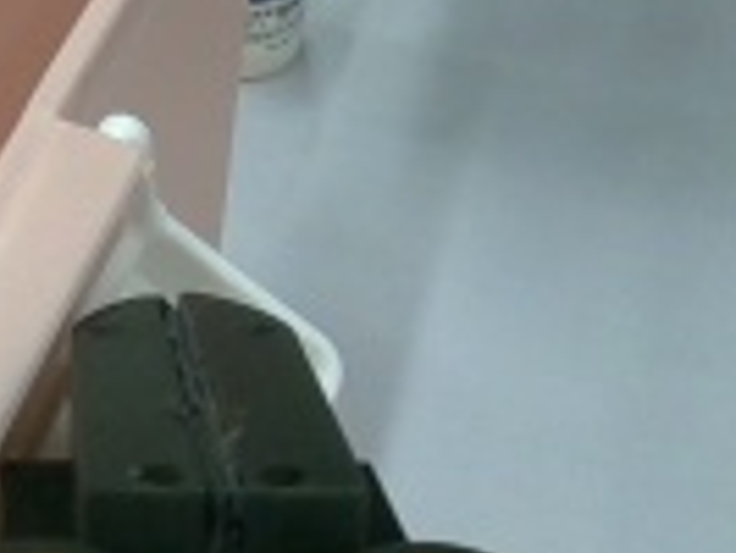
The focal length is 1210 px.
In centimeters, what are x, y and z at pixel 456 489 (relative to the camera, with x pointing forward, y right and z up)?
(23.1, 1.6, -4.0)

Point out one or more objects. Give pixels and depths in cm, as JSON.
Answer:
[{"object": "white latch", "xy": [224, 284], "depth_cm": 10.7}]

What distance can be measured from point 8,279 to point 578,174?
213 mm

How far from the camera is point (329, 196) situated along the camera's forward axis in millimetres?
275

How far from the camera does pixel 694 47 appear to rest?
32.2 centimetres

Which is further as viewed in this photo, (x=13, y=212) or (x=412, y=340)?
(x=412, y=340)

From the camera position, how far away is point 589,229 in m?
0.279

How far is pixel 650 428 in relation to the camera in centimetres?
24.7

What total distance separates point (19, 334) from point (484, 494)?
16.1 centimetres

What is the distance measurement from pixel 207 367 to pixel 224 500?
19 mm

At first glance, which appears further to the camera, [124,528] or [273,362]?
[273,362]

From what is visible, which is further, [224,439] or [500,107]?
[500,107]

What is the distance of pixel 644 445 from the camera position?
0.803ft

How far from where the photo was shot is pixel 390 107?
295mm

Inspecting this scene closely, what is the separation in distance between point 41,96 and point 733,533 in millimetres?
176

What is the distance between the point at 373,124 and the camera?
291 millimetres

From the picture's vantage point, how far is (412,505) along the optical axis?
0.227m

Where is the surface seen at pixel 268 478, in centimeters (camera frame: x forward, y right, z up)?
(8.2, -0.7, -1.4)
